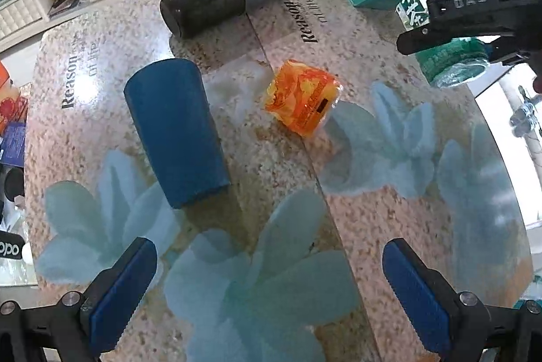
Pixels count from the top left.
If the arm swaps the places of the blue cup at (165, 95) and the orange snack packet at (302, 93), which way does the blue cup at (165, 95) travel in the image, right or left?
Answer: right
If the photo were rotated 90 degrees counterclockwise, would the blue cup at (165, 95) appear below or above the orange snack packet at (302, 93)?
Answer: below
